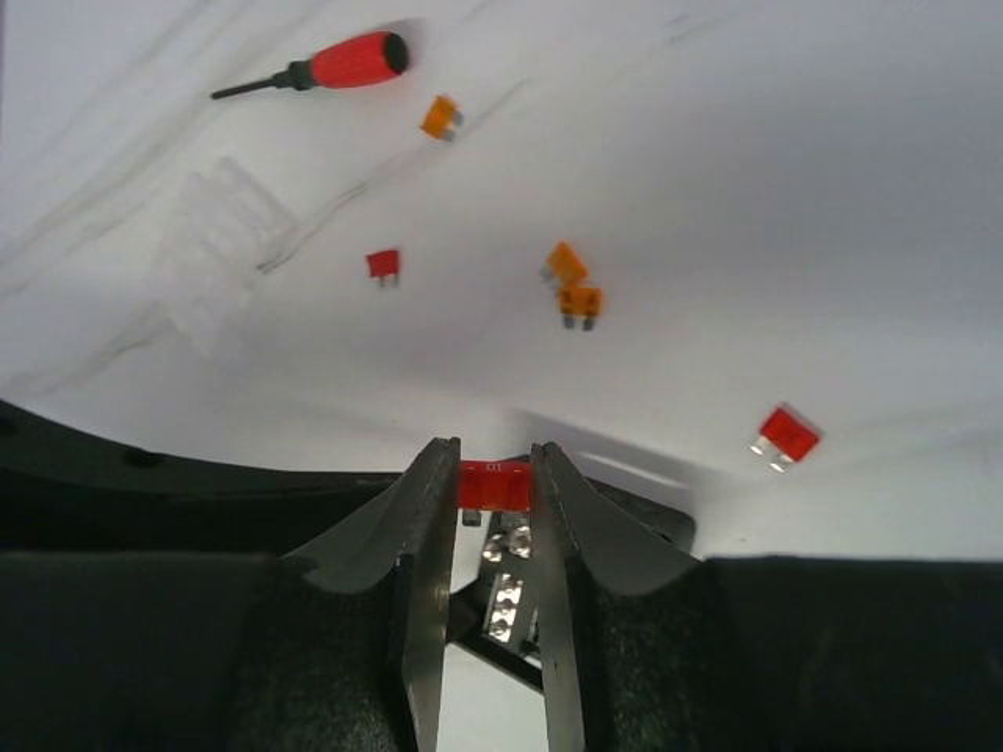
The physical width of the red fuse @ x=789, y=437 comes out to two centimetres.
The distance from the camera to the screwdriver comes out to thirty centimetres.
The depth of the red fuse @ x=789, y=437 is twenty-three centimetres.
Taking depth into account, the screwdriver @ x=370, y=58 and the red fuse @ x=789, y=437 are twenty-six centimetres apart.
